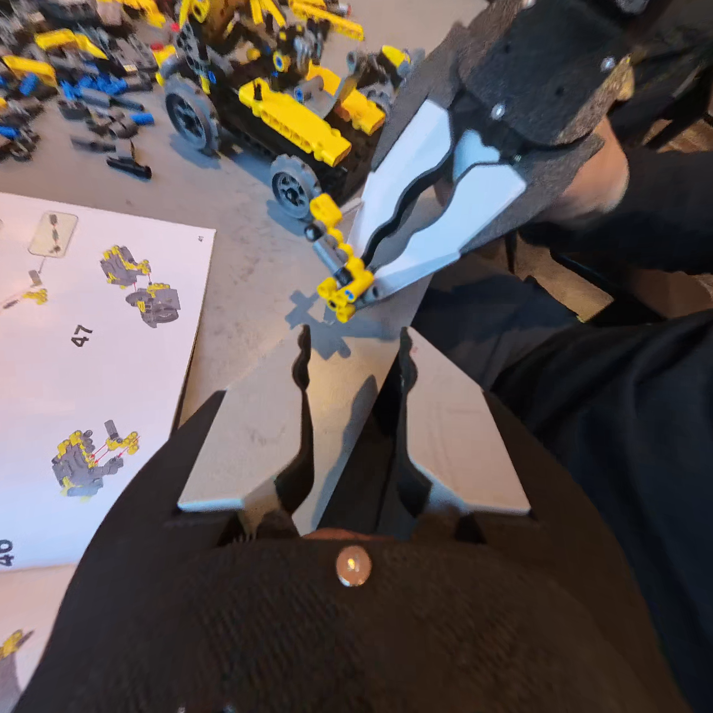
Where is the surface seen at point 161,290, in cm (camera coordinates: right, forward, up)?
(-11.1, 17.0, 3.7)

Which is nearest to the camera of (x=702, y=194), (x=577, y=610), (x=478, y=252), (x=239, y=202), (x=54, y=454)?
(x=577, y=610)

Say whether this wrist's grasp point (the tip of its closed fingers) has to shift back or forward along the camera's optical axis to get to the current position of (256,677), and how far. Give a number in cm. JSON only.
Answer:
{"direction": "back", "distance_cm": 11.3}

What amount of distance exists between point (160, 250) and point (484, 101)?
18.8cm

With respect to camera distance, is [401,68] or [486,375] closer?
[401,68]

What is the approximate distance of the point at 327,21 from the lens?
29.3 cm

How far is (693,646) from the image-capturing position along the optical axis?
135 millimetres

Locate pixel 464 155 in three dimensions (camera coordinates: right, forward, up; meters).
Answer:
(0.058, 0.160, 0.108)

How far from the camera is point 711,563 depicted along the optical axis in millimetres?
138

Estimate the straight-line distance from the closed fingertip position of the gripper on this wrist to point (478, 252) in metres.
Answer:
1.24

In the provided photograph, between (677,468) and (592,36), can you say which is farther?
(677,468)

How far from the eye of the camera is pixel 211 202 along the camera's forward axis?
199 mm

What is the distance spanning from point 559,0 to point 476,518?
0.20 meters

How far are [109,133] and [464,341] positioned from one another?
339mm

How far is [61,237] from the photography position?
0.541 ft

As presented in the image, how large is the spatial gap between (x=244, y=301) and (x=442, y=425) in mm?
147

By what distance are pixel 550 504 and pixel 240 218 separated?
0.724ft

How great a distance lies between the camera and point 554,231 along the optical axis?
0.26m

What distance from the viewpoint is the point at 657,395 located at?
18.3 cm

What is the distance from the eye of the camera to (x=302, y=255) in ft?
0.67

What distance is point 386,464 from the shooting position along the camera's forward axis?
0.580 ft

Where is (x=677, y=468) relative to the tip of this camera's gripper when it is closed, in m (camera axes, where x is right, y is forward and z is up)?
(0.172, 0.007, -0.075)

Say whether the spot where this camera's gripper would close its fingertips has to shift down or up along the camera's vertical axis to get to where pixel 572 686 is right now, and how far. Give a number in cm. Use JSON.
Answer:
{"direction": "down", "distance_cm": 5.7}

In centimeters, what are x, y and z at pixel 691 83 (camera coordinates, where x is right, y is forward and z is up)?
(71.5, 63.9, 58.3)

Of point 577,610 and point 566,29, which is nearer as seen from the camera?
point 577,610

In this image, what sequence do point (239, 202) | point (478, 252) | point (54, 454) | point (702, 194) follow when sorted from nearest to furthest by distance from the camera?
point (54, 454) < point (239, 202) < point (702, 194) < point (478, 252)

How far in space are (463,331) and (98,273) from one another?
12.41 inches
